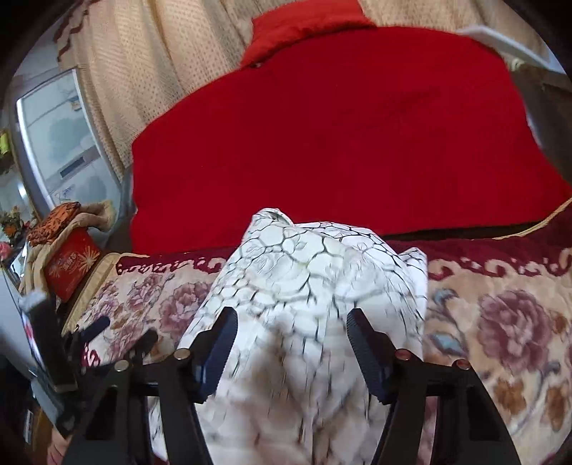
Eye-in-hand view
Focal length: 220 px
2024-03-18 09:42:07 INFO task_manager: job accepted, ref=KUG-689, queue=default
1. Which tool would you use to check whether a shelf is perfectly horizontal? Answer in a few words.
A spirit level
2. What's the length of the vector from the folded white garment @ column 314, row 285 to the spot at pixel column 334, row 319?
3.7 centimeters
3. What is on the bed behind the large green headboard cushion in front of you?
The large cushion-like piece at the back is red, not green.
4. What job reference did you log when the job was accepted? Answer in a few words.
KUG-689
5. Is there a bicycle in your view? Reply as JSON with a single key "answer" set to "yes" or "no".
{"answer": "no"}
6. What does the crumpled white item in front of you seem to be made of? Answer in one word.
Fabric
